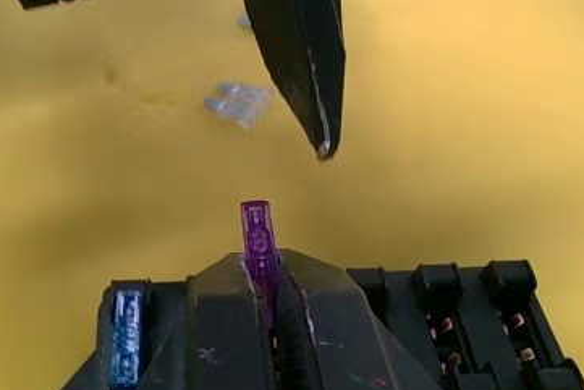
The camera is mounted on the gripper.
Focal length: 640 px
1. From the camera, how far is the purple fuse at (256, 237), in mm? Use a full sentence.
The distance between the lens and the purple fuse at (256, 237) is 106 mm.
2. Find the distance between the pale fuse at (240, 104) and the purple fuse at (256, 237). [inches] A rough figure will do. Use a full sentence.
The distance from the pale fuse at (240, 104) to the purple fuse at (256, 237) is 4 in.
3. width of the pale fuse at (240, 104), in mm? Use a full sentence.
The pale fuse at (240, 104) measures 16 mm across.
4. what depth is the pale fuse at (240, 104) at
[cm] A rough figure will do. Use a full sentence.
In this image, the depth of the pale fuse at (240, 104) is roughly 19 cm.
